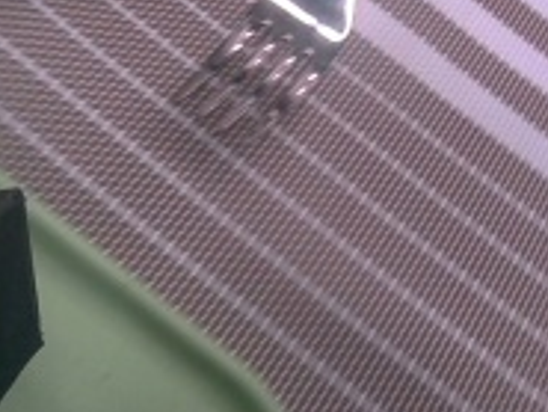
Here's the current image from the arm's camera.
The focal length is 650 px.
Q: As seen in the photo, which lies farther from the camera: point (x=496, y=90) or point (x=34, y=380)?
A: Point (x=496, y=90) is more distant.
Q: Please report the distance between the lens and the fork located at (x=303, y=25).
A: Somewhere near 16.1 centimetres.
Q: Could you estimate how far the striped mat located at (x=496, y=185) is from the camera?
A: Roughly 16.1 centimetres.
